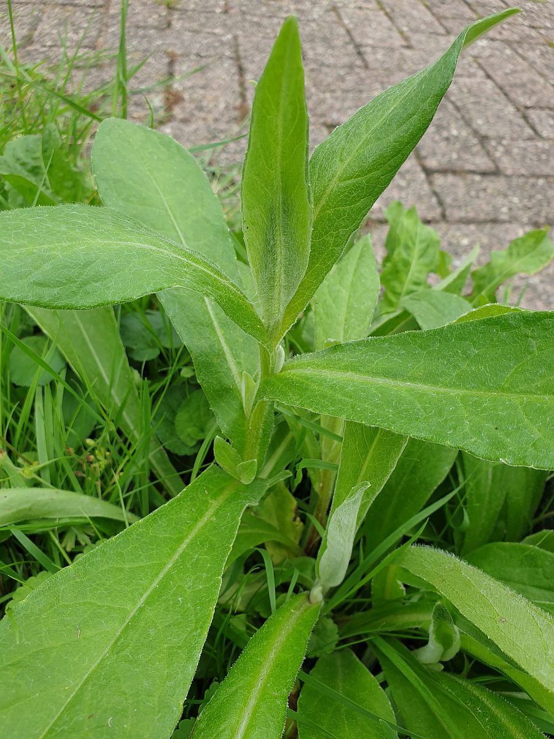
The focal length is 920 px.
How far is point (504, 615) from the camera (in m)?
0.55
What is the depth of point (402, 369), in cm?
54.8
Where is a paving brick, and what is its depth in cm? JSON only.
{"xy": [488, 109], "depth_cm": 133.3}
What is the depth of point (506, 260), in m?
0.92
